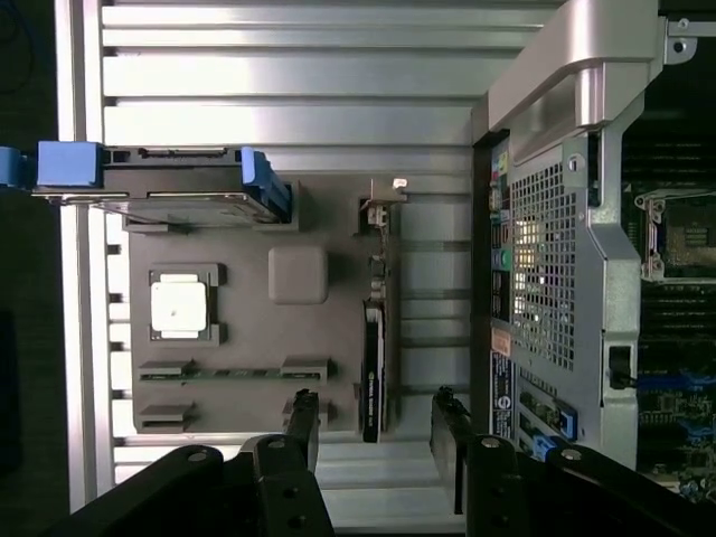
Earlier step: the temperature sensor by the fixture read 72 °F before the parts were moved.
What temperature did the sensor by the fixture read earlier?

72 °F

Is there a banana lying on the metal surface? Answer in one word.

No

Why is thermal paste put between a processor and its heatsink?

It fills tiny air gaps so heat passes more easily from the processor to the heatsink.

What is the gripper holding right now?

The gripper isn't holding anything; its two black fingers are apart with nothing between them.

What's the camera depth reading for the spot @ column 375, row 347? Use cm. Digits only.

28.3

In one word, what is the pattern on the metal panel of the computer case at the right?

Perforated

